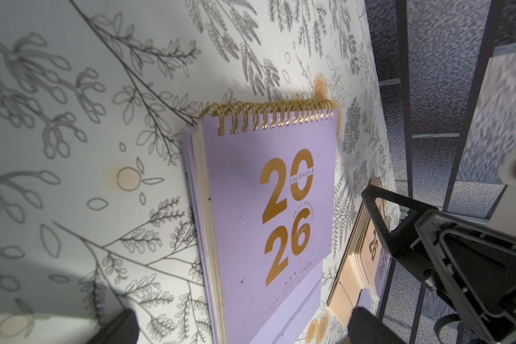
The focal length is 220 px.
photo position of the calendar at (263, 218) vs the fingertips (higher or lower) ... higher
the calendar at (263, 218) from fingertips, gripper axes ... 1.4 centimeters right, 1.2 centimeters up and 5.4 centimeters forward
